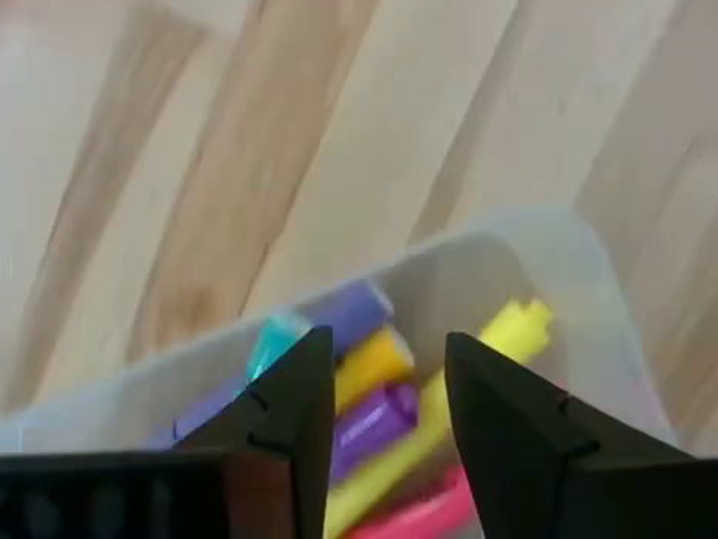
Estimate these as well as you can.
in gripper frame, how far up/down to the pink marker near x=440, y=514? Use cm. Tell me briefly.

The gripper should go 8.7 centimeters down.

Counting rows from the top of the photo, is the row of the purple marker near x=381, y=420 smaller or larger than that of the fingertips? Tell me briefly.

The row number is larger for the purple marker near x=381, y=420.

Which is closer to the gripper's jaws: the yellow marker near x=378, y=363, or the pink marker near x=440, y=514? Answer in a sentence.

Between the yellow marker near x=378, y=363 and the pink marker near x=440, y=514, the end effector is closest to the yellow marker.

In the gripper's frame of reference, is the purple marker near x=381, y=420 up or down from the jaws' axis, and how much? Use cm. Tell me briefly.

You'd move 5.1 centimeters down.

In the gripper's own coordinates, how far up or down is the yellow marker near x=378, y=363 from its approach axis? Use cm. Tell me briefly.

Move 3.5 centimeters down.

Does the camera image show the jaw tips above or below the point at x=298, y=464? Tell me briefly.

In the camera image, the jaw tips are above the point at x=298, y=464.

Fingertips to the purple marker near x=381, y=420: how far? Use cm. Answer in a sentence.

Right now, the purple marker near x=381, y=420 is 6.7 centimeters from the gripper tips.

